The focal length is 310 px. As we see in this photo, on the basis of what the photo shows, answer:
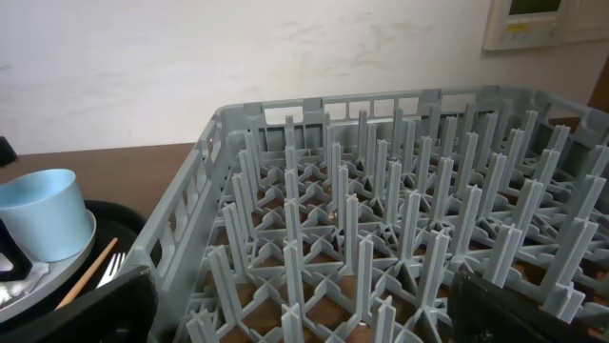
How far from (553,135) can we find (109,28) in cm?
69.5

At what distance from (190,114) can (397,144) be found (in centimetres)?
39.6

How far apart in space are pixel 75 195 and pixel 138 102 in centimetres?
31.6

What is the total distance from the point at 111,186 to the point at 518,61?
0.756 metres

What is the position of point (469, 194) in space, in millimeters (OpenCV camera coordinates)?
(150, 22, 275)

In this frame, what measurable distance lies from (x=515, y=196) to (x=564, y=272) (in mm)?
161

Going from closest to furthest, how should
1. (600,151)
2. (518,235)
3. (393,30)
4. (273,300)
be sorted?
(518,235)
(273,300)
(600,151)
(393,30)

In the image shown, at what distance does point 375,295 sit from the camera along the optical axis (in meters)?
0.265

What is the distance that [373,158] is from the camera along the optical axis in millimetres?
445

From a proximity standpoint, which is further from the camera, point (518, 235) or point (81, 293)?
point (81, 293)

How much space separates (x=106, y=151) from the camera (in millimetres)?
623

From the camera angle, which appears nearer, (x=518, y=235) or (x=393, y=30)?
(x=518, y=235)

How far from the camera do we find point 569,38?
554 millimetres

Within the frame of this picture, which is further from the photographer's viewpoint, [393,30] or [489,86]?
[393,30]

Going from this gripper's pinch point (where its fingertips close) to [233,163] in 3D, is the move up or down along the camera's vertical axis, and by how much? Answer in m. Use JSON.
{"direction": "up", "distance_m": 0.046}

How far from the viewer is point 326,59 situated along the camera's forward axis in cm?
56.3

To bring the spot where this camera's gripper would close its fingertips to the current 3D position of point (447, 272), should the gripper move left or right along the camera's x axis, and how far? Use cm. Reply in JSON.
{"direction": "right", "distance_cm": 13.1}

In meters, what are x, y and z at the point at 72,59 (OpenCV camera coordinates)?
(-0.413, -0.200, 0.551)

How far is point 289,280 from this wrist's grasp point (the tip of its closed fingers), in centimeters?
14.5

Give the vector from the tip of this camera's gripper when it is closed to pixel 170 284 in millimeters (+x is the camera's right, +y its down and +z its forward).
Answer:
(-104, 56, 150)

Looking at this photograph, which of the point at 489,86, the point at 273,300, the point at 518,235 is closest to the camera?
the point at 518,235

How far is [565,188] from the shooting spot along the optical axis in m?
0.393

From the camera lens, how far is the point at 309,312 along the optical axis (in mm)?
270

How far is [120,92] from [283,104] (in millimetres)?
329

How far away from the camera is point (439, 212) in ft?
1.132

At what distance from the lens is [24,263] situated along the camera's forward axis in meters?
0.282

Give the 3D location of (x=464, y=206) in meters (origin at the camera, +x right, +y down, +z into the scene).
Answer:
(0.149, 0.033, 0.282)
